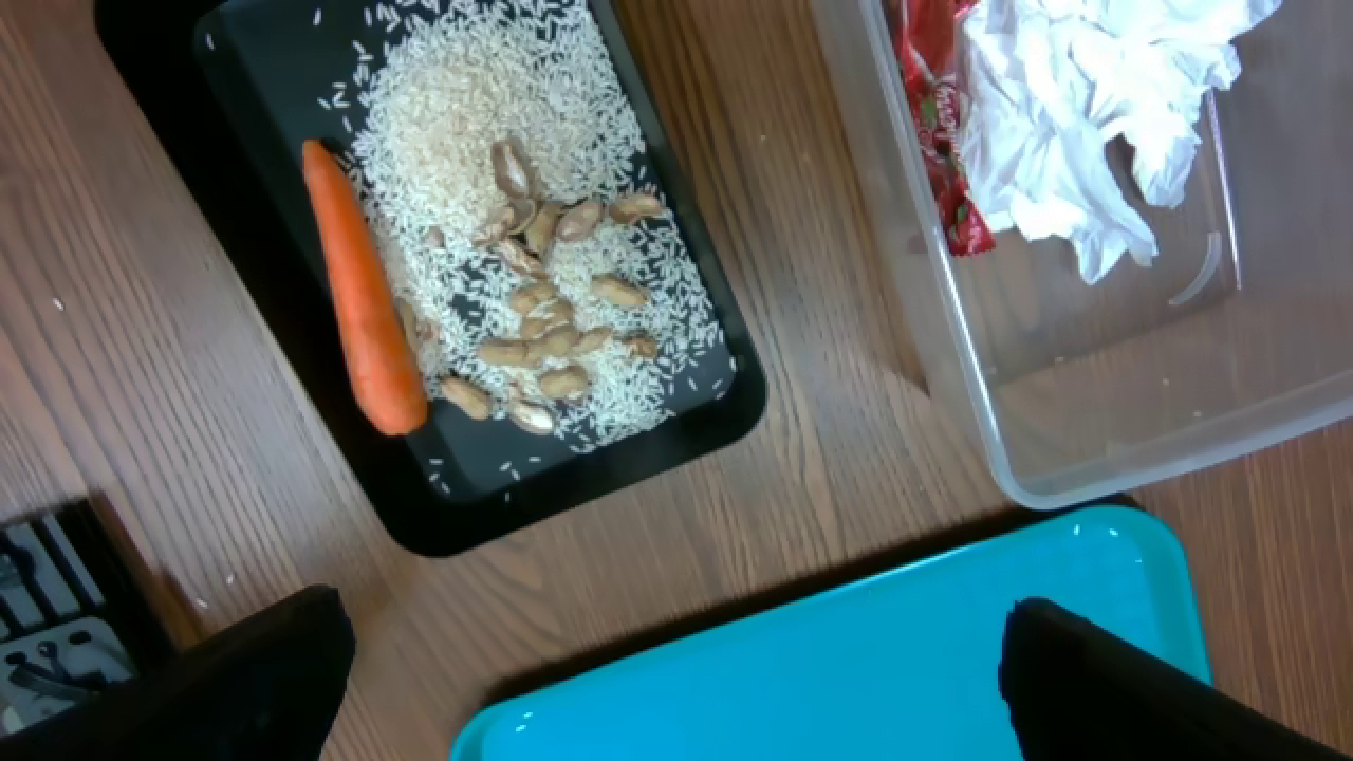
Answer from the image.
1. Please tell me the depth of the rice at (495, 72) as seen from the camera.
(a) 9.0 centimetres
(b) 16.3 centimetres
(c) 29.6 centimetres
(c)
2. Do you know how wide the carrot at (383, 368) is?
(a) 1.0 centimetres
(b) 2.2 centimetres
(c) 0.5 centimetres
(b)
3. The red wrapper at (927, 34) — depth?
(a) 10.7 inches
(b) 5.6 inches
(a)
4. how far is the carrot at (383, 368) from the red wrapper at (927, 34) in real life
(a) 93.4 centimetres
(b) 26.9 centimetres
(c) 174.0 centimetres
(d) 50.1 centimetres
(b)
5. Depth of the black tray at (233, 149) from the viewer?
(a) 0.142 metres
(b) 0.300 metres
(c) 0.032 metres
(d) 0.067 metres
(b)
